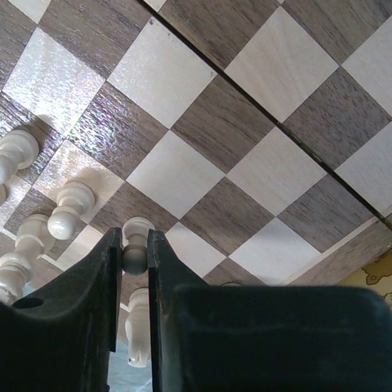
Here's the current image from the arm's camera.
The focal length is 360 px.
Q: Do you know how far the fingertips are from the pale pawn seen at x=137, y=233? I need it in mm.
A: I'd put it at 12 mm.
